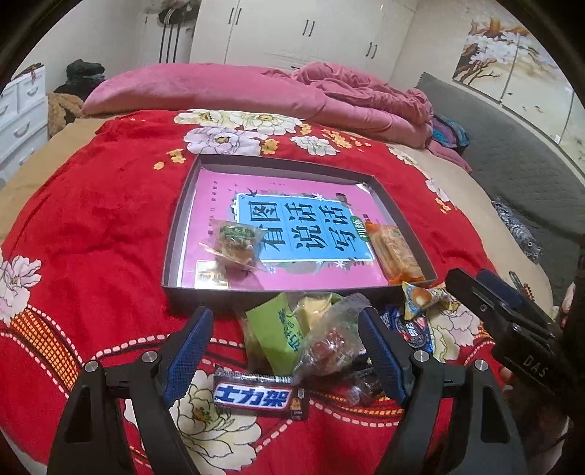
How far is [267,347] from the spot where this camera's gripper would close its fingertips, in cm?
3.9

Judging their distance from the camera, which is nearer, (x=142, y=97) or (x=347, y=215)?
(x=347, y=215)

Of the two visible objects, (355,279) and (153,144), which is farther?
(153,144)

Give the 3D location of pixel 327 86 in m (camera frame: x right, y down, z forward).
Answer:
(0.135, -0.576, 0.634)

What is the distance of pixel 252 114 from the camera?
1.623 ft

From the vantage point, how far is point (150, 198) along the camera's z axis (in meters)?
0.25

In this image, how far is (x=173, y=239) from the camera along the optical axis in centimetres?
19.8

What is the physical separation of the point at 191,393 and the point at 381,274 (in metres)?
0.24

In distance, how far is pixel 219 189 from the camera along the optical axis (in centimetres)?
29.3

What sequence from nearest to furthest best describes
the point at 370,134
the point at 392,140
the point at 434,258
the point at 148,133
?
the point at 434,258
the point at 148,133
the point at 370,134
the point at 392,140

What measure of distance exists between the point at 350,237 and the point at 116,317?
284mm

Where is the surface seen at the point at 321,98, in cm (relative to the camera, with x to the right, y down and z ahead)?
(10.6, -48.7, 59.9)

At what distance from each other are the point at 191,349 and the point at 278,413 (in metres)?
0.10

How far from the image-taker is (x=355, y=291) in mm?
202

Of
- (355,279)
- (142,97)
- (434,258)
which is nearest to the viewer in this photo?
(355,279)

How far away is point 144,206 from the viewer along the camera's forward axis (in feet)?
0.78

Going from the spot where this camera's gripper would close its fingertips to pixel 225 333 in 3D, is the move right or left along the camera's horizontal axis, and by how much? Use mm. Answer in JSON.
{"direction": "left", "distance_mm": 53}

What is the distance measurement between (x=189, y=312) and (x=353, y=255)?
196 mm

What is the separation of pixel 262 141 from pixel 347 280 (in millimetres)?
295

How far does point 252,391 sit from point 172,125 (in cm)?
49.8

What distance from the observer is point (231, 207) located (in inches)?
10.93

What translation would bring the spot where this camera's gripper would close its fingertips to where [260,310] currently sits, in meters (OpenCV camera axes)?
(-0.019, 0.006, 0.019)

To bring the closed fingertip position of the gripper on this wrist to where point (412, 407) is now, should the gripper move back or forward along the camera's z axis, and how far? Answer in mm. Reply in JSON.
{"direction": "back", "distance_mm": 81}

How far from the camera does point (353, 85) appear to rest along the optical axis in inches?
30.48

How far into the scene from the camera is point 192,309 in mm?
180

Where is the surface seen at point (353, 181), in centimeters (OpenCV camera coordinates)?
(11.5, -12.2, 37.7)

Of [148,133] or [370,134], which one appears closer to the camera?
[148,133]
